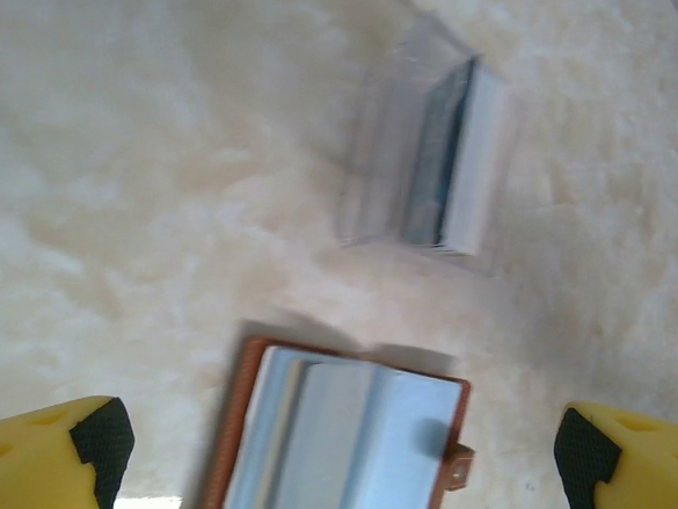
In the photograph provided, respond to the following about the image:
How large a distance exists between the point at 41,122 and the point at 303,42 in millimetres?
127

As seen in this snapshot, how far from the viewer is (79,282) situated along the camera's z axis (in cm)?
18.3

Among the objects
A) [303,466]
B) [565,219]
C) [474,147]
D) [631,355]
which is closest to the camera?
[474,147]

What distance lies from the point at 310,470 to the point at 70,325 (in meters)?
0.138

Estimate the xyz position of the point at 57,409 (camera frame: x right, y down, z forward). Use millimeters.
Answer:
(-52, 29, 83)

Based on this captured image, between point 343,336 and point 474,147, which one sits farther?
point 343,336

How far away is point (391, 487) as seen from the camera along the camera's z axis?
26.4 cm

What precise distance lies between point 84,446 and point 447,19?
30.0 cm

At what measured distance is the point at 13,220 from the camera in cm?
17.0

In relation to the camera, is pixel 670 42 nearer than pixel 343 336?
No

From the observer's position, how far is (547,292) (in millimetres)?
368

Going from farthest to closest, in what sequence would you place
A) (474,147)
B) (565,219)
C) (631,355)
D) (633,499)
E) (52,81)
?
(631,355) → (565,219) → (474,147) → (52,81) → (633,499)

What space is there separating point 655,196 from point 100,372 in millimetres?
520

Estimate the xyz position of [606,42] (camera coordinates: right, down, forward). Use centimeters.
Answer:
(23.4, -18.5, 39.4)

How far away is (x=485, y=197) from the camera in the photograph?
210 mm

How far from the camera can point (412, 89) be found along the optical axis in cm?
27.4

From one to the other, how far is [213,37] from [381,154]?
0.109 meters

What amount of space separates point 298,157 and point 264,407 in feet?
0.414

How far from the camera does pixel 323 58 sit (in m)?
0.239

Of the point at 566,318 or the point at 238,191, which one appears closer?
the point at 238,191

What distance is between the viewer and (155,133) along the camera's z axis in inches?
7.72

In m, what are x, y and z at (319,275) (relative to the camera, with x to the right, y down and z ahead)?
(-0.011, 0.011, 0.246)

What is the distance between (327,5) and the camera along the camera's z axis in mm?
239
